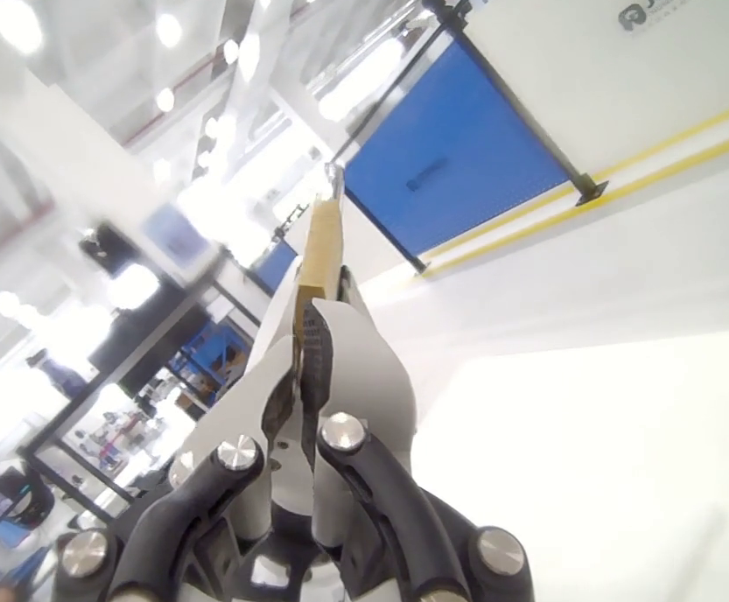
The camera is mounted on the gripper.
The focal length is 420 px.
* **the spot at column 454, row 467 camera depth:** 54 centimeters
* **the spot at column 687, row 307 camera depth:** 136 centimeters
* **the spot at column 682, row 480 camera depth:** 34 centimeters
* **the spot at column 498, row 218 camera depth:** 287 centimeters
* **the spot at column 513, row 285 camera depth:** 226 centimeters
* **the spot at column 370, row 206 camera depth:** 338 centimeters
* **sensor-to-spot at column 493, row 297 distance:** 233 centimeters
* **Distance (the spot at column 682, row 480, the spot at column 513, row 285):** 199 centimeters
